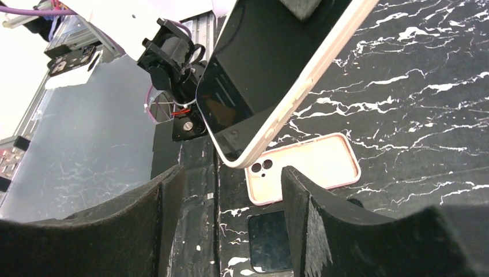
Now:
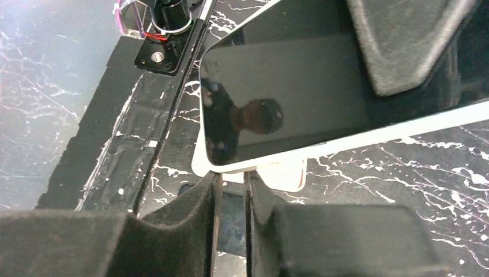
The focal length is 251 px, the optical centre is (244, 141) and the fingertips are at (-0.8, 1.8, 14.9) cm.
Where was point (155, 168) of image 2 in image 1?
[219, 215]
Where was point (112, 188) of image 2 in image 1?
[190, 248]
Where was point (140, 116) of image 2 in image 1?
[191, 178]
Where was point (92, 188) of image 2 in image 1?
[174, 254]
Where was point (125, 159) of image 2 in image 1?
[193, 218]
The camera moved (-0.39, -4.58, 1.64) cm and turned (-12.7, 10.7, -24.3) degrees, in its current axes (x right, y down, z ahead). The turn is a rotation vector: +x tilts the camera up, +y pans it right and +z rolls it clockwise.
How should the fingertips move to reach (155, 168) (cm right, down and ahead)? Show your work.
Match in image 1: (219, 215)
Lens distortion: small
With the camera's turn undone = (219, 215) rotated by (12.7, -10.7, 24.3) degrees = (156, 134)
Disparity in y = 134 − 168 = -34 px
Pixels from centre = 134 − 141 = -7 px
Depth = (focal length × move down − pixels from centre × move ahead) / disparity = (251 × (-4.58) − (-7) × 1.64) / (-34) = (-1149.58 − (-11.48)) / (-34) = -1138.1 / (-34) = 33.5 cm
Right of the camera = (x − centre x) × depth / focal length = (155 − 244) × 33.5 / 251 = -11.9 cm
Down from the camera = (y − centre y) × depth / focal length = (168 − 141) × 33.5 / 251 = 3.6 cm
Offset = (right, down, depth) − fingertips = (-11.9, 3.6, 33.5) − (-0.8, 1.8, 14.9) = (-11.1, 1.8, 18.6) cm
Between the fingers? no
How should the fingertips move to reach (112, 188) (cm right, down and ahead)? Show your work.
Match in image 1: (190, 248)
Lens distortion: small
With the camera's turn undone = (190, 248) rotated by (12.7, -10.7, 24.3) degrees = (115, 152)
Disparity in y = 152 − 188 = -36 px
Pixels from centre = 152 − 141 = 11 px
Depth = (focal length × move down − pixels from centre × move ahead) / disparity = (251 × (-4.58) − 11 × 1.64) / (-36) = (-1149.58 − 18.04) / (-36) = -1167.62 / (-36) = 32.4 cm
Right of the camera ≈ -17.2 cm
Down from the camera ≈ 6.2 cm
Offset = (right, down, depth) − fingertips = (-17.2, 6.2, 32.4) − (-0.8, 1.8, 14.9) = (-16.4, 4.4, 17.5) cm
Between the fingers? no
